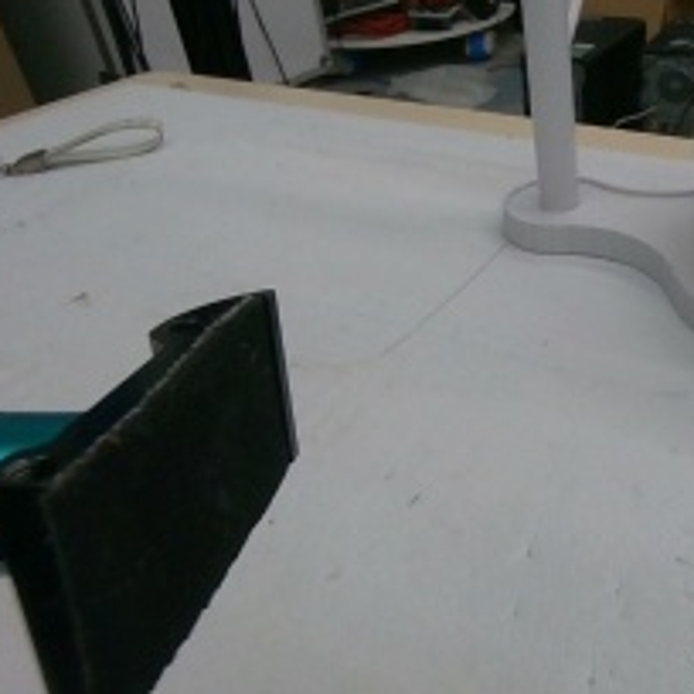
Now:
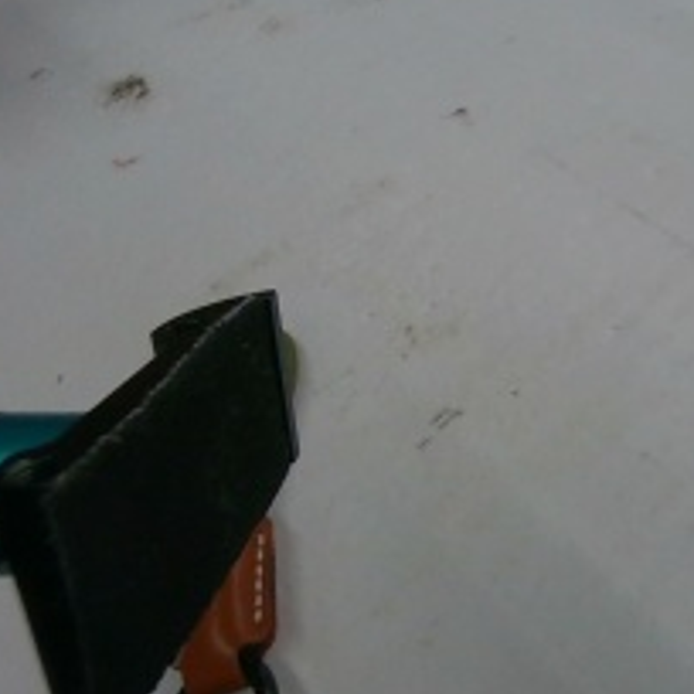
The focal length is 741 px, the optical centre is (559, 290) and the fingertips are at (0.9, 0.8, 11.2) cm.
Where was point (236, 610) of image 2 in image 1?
out of view
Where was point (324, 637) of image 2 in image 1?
out of view
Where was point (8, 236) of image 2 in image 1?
out of view
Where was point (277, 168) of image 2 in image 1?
out of view
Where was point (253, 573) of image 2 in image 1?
out of view
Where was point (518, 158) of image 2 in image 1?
[128, 320]
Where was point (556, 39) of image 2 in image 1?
[181, 231]
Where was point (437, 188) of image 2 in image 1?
[46, 356]
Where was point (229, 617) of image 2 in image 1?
out of view
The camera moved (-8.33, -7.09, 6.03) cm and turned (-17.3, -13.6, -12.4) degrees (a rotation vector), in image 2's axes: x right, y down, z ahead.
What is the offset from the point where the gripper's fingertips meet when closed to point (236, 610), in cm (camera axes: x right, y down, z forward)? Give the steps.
In image 1: out of view, so can't triangulate
Depth by eye ≈ 16.4 cm
Right of the camera = (x - centre x) · depth / focal length = (236 - 559) · 16.4 / 741 = -7.1 cm
Down from the camera = (y - centre y) · depth / focal length = (610 - 290) · 16.4 / 741 = 7.1 cm
Offset = (right, down, depth) - fingertips = (-7.1, 7.1, 16.4) - (0.9, 0.8, 11.2) = (-8.0, 6.3, 5.2) cm
If I closed now, would that point be between the fingertips? no
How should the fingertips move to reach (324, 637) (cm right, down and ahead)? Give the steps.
In image 1: out of view, so can't triangulate
Depth by eye ≈ 17.5 cm
Right of the camera = (x - centre x) · depth / focal length = (324 - 559) · 17.5 / 741 = -5.5 cm
Down from the camera = (y - centre y) · depth / focal length = (637 - 290) · 17.5 / 741 = 8.2 cm
Offset = (right, down, depth) - fingertips = (-5.5, 8.2, 17.5) - (0.9, 0.8, 11.2) = (-6.4, 7.4, 6.3) cm
If I closed now, would that point be between the fingertips? no
